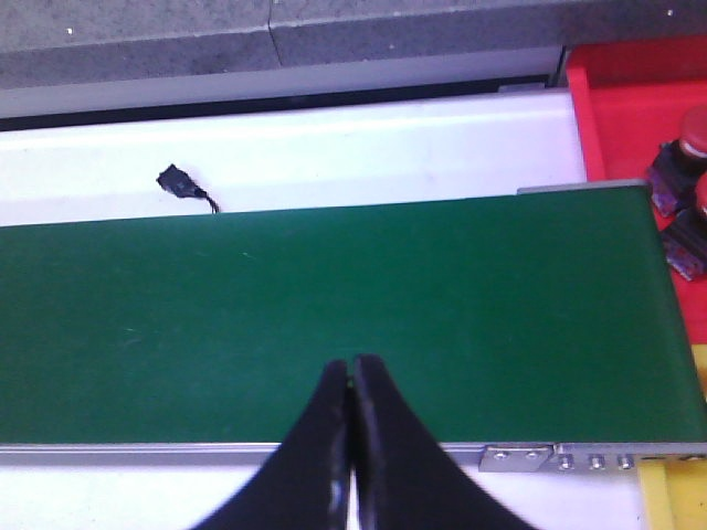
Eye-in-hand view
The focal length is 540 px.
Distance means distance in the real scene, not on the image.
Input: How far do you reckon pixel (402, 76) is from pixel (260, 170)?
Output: 0.144 m
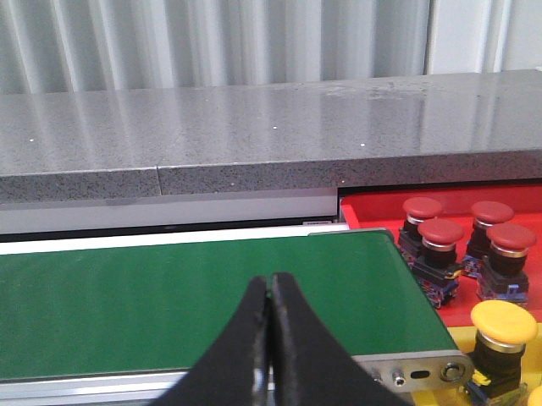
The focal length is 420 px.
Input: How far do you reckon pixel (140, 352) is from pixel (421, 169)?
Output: 0.380 m
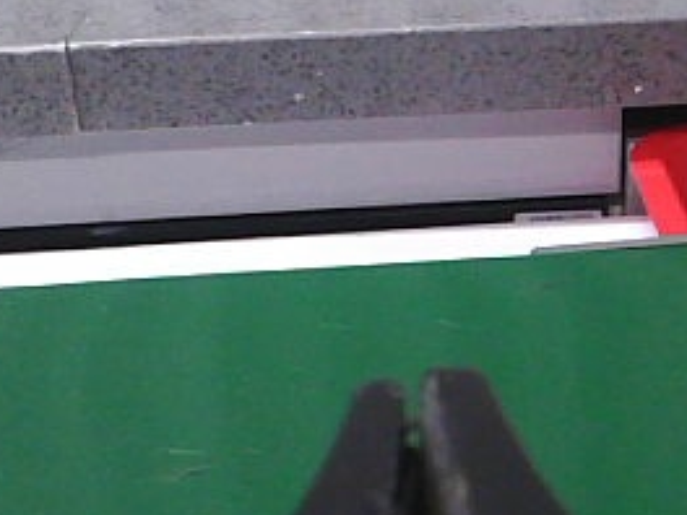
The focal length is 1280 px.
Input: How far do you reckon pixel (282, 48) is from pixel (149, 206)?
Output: 0.100 m
